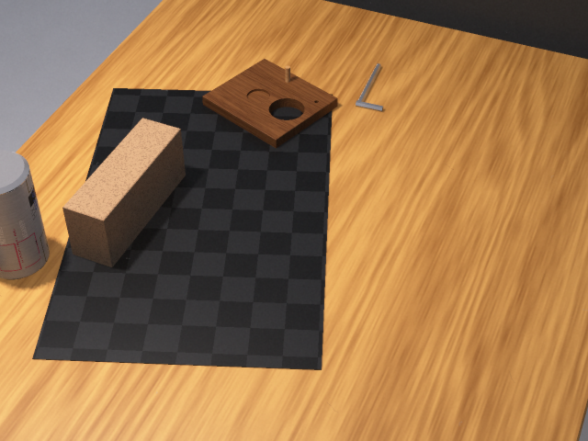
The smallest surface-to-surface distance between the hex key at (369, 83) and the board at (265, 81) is 0.8 in.
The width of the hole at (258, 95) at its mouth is 1.1 in.
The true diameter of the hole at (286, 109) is 1.7 in.
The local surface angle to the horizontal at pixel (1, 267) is 90°.
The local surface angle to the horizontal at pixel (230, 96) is 0°.
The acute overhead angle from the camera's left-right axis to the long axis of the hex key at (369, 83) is 70°.
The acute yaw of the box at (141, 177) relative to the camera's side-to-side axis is 66°.
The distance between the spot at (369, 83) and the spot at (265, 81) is 5.1 in.
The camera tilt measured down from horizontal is 44°.
